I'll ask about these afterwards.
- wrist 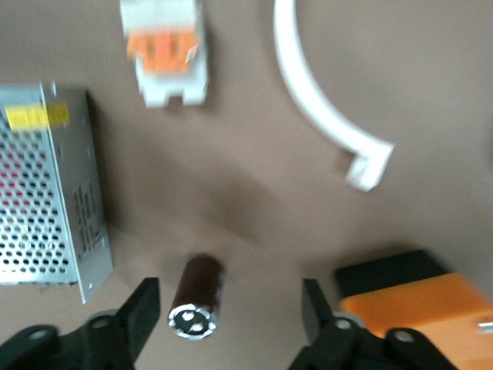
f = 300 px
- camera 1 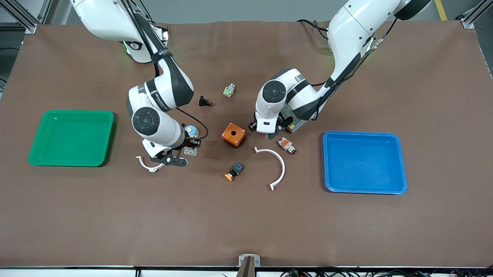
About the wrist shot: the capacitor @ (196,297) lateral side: Left.
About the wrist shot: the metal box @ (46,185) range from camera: 15.7 centimeters.
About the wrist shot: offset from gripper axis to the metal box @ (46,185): Left 9.7 centimeters, then up 6.4 centimeters.
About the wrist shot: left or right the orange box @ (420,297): Right.
